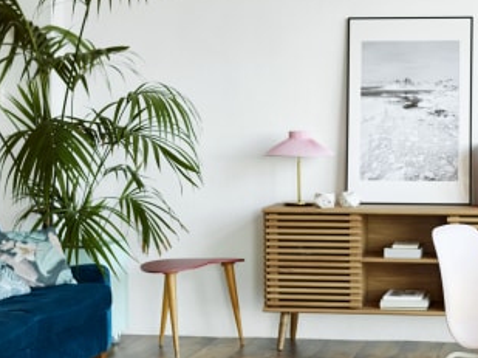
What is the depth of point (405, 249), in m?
6.820
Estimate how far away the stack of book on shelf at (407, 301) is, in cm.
680.1
